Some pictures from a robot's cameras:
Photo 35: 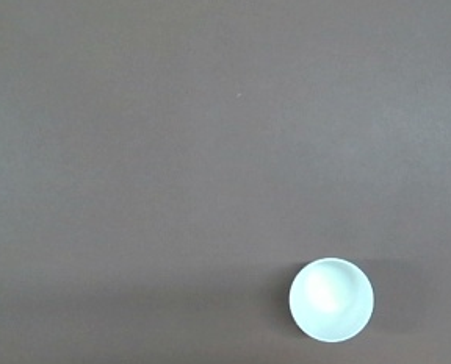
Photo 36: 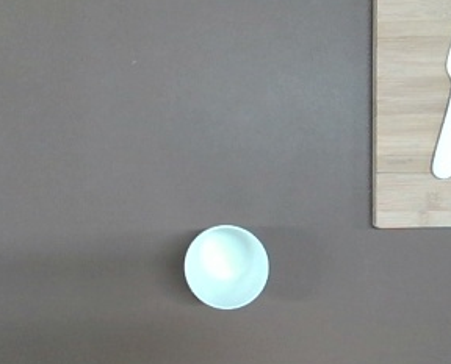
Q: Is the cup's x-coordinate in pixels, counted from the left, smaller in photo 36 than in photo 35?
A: yes
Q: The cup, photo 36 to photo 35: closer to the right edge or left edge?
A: right edge
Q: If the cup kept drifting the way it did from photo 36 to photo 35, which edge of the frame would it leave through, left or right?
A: right
